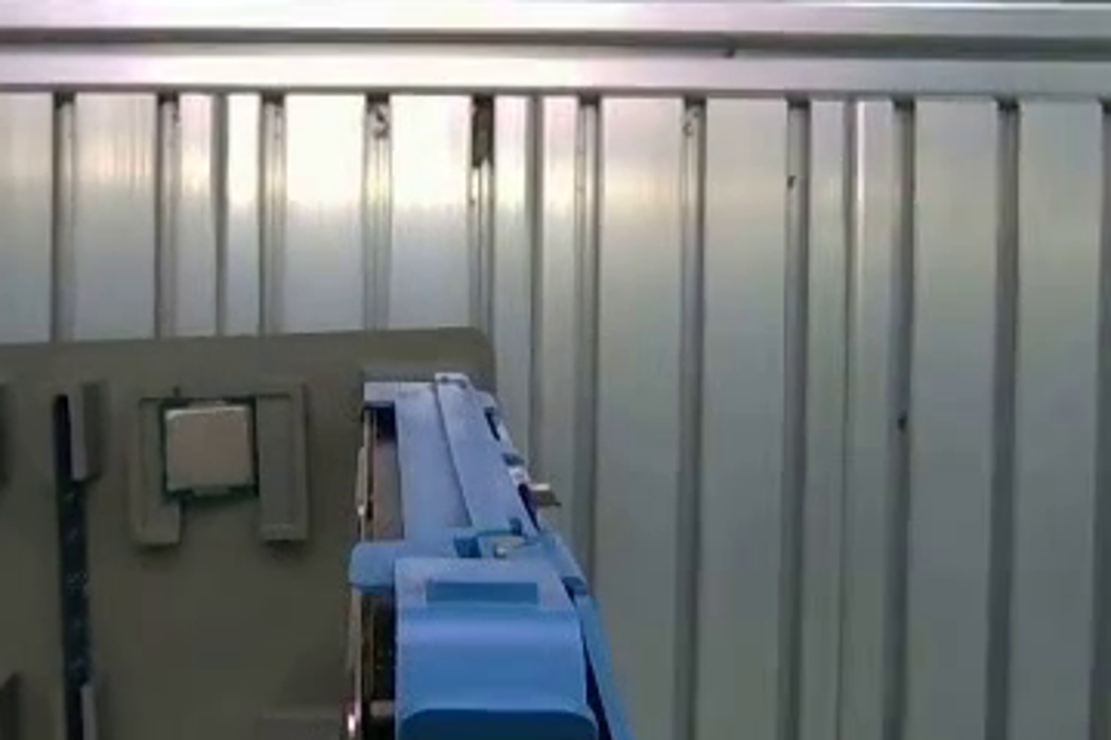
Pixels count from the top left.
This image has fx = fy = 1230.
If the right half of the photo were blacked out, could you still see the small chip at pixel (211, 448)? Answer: yes
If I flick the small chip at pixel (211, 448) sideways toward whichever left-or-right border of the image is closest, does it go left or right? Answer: left
